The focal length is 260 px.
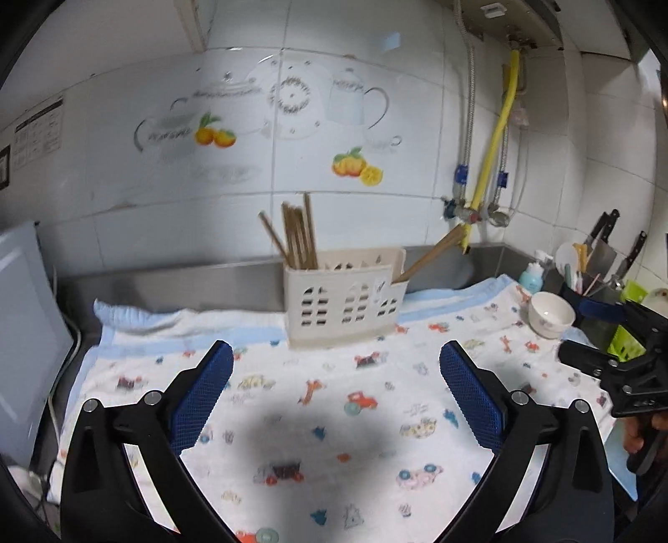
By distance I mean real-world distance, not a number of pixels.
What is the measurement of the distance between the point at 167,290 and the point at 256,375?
20.9 cm

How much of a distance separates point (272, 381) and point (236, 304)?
0.160 m

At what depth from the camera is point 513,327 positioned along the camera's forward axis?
17.91 inches

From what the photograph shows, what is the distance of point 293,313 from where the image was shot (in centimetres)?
36.1

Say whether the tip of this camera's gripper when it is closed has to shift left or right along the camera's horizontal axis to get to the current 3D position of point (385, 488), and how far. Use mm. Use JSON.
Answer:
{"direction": "right", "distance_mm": 52}

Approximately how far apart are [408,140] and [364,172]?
11.5 cm

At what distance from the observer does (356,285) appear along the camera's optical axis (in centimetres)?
36.0

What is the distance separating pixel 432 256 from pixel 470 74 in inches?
15.56

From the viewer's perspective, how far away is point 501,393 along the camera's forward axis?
6.6 centimetres

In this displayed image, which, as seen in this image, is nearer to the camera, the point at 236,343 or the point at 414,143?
the point at 236,343

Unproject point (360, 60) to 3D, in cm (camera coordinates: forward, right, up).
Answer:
(33.6, 4.3, 36.3)

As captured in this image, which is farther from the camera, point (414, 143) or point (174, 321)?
point (414, 143)

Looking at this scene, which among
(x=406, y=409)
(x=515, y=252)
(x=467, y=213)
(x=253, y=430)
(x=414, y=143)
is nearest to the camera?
(x=253, y=430)

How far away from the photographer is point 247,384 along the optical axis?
313 mm

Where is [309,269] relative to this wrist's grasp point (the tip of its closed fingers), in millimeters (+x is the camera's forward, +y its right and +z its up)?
(201, -34, 36)

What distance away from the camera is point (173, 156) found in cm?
30.8

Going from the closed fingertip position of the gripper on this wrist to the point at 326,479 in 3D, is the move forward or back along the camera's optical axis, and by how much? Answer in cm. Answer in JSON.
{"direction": "forward", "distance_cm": 7.3}

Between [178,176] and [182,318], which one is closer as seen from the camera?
[178,176]

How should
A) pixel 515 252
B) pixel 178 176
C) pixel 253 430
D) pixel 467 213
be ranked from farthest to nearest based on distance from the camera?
1. pixel 515 252
2. pixel 467 213
3. pixel 178 176
4. pixel 253 430

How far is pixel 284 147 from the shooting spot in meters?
0.369

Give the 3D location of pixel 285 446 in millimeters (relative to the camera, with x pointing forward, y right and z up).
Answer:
(237, -58, -199)

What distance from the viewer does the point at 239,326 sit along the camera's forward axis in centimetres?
40.5

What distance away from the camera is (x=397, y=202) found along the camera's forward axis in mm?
484

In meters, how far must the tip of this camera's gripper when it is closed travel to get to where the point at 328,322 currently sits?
0.254

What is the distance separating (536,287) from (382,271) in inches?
18.16

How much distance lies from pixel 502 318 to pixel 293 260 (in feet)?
1.584

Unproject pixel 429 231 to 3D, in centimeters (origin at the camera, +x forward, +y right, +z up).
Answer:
(54.4, 20.8, 8.6)
